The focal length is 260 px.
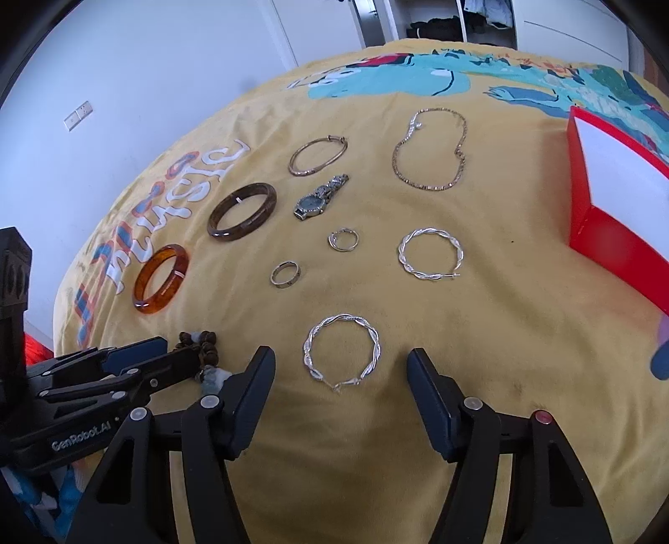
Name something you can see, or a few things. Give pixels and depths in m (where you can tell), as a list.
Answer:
- chain necklace (431, 151)
- twisted silver hoop (341, 352)
- thin gold bangle (318, 155)
- watch (320, 199): 0.201 m

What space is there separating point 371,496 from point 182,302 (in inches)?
7.16

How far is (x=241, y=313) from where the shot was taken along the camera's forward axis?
0.156 m

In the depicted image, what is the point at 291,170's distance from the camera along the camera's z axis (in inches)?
9.86

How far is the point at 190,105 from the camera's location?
44.99 inches

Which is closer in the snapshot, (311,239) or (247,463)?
(247,463)

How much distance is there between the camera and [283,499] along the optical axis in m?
0.087

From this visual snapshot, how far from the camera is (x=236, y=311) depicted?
15.8 cm

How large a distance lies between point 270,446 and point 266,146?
0.333 metres

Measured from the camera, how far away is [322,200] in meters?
0.200

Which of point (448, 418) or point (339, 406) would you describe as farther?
point (339, 406)

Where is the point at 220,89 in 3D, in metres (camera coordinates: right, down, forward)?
(-0.843, -1.386, 1.281)

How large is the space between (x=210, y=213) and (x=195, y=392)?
184 mm

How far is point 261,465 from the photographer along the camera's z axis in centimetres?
9.9

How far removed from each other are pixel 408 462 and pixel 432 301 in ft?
0.265

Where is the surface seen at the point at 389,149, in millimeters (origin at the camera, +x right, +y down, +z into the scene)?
(47, -129, 218)

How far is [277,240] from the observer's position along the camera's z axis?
188 millimetres

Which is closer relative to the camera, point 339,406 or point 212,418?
point 212,418
